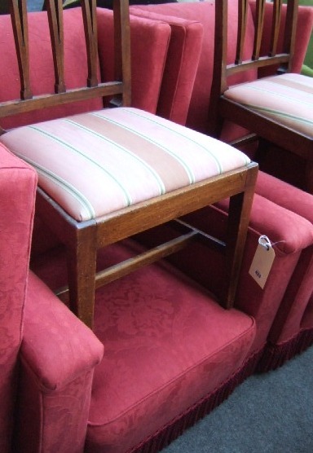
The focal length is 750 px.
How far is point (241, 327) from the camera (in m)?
1.974
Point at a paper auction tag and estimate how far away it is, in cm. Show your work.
Location: (262, 261)
Opposite edges: (258, 284), (266, 236)
Size in the image = √((266 - 258)² + (284 - 236)²) = 49 px
True size ≈ 12.5 cm
Depth = focal length × true size / size in the image = 750 × 12.5 / 49 = 191.3 cm
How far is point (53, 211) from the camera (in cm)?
162.3
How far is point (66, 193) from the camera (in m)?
1.614
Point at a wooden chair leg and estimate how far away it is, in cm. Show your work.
Location: (237, 238)
Opposite edges: (226, 306), (250, 173)
Size in the image = √((250 - 226)² + (306 - 173)²) = 135 px
True size ≈ 35.1 cm
Depth = focal length × true size / size in the image = 750 × 35.1 / 135 = 195.0 cm
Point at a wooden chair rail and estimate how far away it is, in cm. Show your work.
Location: (148, 257)
Opposite edges: (55, 293), (215, 238)
Size in the image = √((215 - 55)² + (293 - 238)²) = 169 px
True size ≈ 42.2 cm
Depth = focal length × true size / size in the image = 750 × 42.2 / 169 = 187.3 cm
